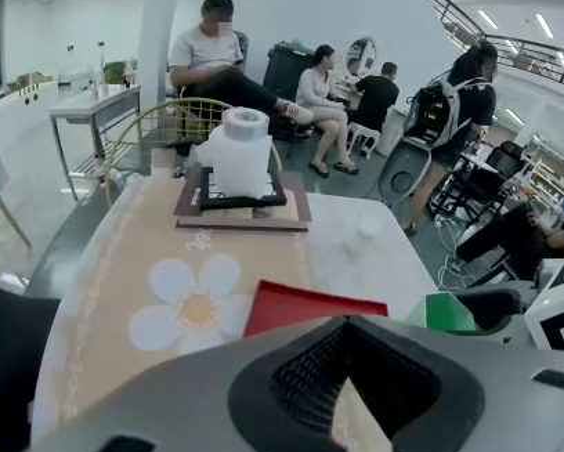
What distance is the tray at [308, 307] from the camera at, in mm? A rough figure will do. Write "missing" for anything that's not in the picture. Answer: 287
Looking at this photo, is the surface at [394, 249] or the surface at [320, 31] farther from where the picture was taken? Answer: surface at [320, 31]
